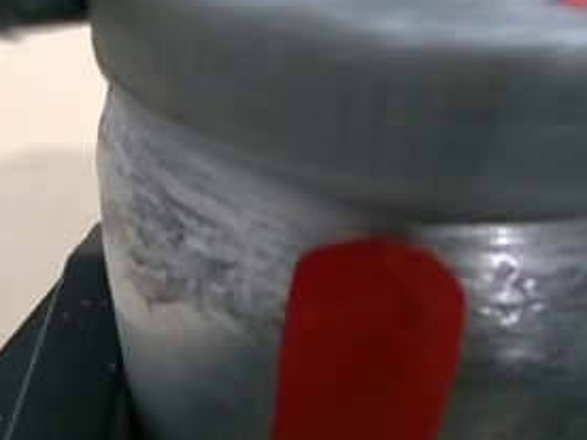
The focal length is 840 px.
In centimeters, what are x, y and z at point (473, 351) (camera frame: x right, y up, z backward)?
(1.2, -0.8, -5.4)

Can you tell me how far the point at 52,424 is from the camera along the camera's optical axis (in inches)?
2.41

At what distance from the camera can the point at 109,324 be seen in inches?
2.69

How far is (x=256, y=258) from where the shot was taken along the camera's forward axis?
0.055 m

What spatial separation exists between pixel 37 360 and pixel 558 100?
0.043 m

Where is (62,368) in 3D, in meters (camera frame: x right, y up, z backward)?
(-0.018, -0.011, -0.065)

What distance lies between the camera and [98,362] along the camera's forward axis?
0.065 meters

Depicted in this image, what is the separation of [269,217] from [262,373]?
0.010 metres

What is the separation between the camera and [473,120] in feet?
0.175

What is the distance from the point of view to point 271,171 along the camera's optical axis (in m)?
0.054

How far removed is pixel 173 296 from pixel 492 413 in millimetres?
22

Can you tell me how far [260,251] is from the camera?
0.055 meters

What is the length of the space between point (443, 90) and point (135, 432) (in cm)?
3.6

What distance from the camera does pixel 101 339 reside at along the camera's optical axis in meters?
0.067

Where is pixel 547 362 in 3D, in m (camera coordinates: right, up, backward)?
(0.016, -0.009, -0.055)

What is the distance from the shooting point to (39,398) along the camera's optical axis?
63 millimetres

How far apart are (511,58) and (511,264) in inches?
0.52
